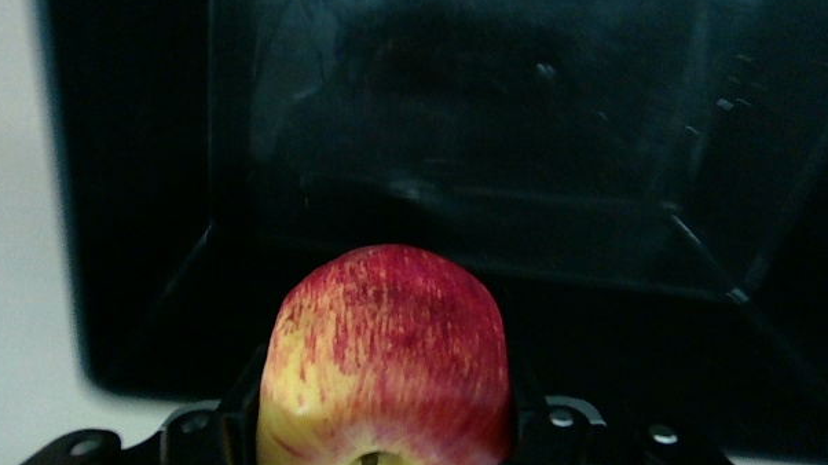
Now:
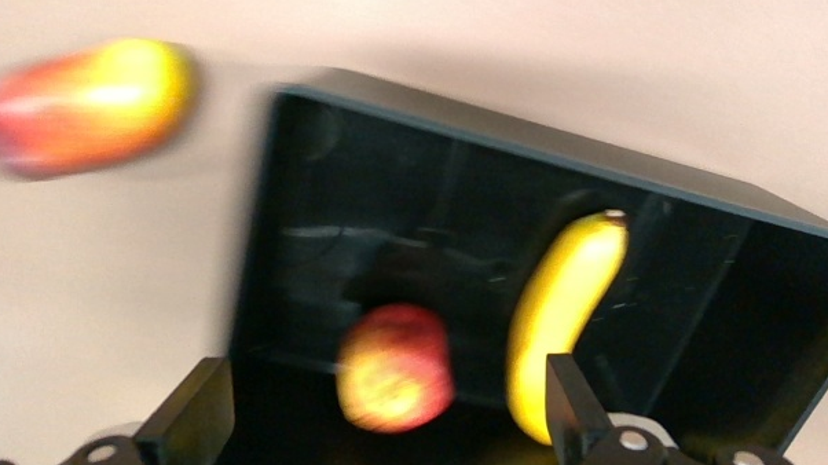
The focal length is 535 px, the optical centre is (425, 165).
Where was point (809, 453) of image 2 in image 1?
out of view
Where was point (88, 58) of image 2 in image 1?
out of view
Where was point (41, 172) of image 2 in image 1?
out of view
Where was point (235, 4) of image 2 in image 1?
out of view
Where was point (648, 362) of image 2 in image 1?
[750, 225]
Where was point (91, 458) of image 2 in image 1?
on the gripper
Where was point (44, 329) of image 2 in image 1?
out of view
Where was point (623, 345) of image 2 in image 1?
[717, 202]
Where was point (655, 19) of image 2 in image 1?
out of view
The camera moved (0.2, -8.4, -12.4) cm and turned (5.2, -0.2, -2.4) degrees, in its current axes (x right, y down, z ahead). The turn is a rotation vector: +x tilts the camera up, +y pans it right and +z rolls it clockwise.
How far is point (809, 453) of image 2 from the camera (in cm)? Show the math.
Same point in image 1: out of view, so can't triangulate
Depth by eye ~ 43.2 cm
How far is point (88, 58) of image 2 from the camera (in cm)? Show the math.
Same point in image 1: out of view, so can't triangulate
Depth by eye ~ 28.1 cm
